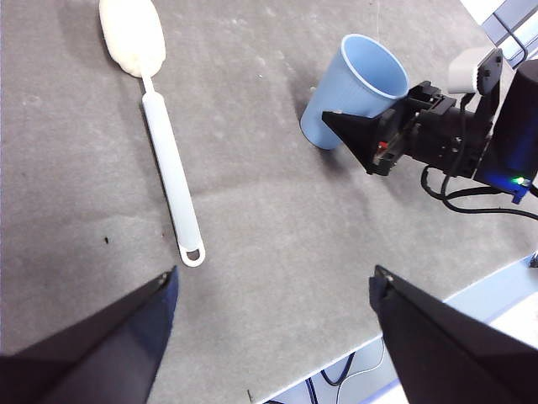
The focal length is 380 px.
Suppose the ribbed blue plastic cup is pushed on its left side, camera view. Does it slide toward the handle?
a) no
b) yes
a
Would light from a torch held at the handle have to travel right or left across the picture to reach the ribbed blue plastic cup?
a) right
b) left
a
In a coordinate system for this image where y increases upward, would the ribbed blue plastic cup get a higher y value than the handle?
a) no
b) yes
b
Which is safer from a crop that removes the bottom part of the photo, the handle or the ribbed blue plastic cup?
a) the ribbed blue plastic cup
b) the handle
a
